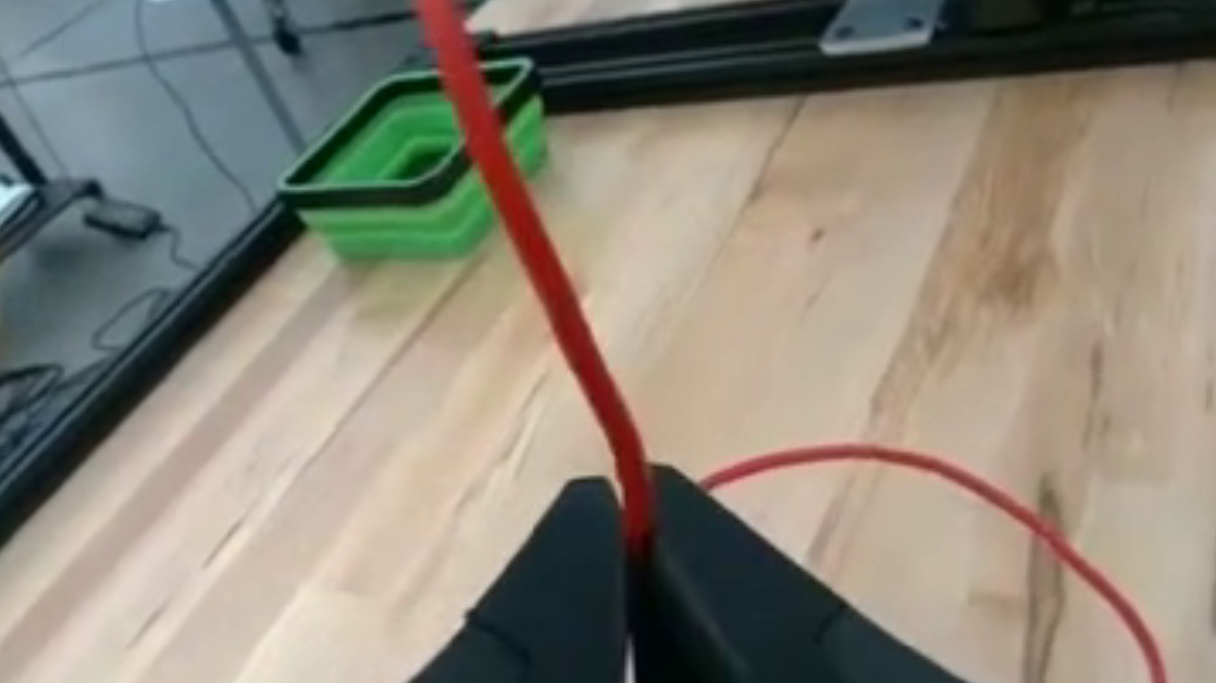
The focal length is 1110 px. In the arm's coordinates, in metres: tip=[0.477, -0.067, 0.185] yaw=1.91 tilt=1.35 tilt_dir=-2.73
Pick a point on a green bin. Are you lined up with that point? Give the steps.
Green bin: pixel (382, 191)
Spot straight below the gripper: below the picture
Error right in the picture: about -0.120 m
Error up in the picture: about 0.401 m
Picture right, in the arm's axes = (cos(yaw), sin(yaw)) = (cos(1.91), sin(1.91)) = (-0.333, 0.943)
Picture up, in the arm's axes = (-sin(yaw), cos(yaw)) = (-0.943, -0.333)
Move = error right * picture right + error up * picture up = -0.120 * (-0.333, 0.943) + 0.401 * (-0.943, -0.333) = (-0.338, -0.247) m
Target = tip + move = (0.477, -0.067) + (-0.338, -0.247) = (0.139, -0.314) m
Length of the move = sqrt((-0.338)^2 + (-0.247)^2) = 0.419 m
Lined up (within 0.02 m)? 0.419 >= 0.02, so no
